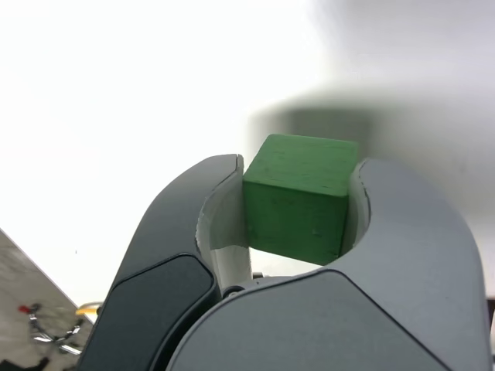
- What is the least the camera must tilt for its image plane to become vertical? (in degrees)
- Approximately 52°.
